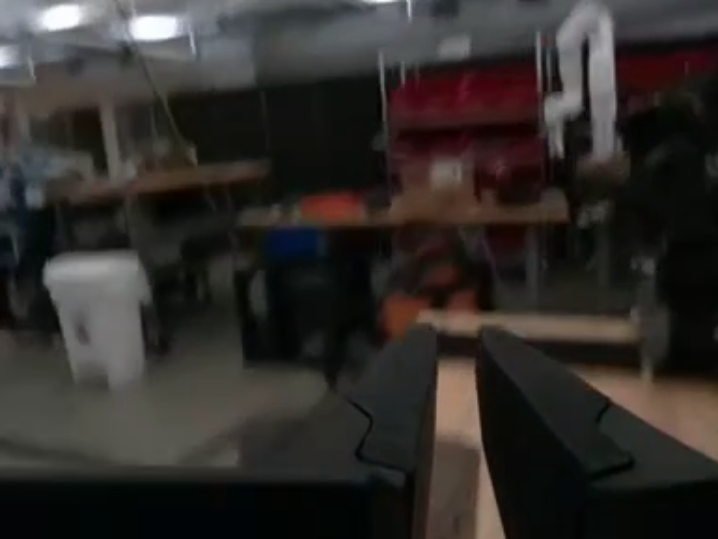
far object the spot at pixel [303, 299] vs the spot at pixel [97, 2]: the spot at pixel [97, 2]
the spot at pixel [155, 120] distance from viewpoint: 5.04m
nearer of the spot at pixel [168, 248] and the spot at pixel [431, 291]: the spot at pixel [431, 291]
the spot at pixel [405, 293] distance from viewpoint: 2.98m
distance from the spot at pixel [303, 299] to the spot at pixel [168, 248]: 1.24m
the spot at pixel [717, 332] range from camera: 0.65m
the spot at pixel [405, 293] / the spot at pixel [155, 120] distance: 3.09m
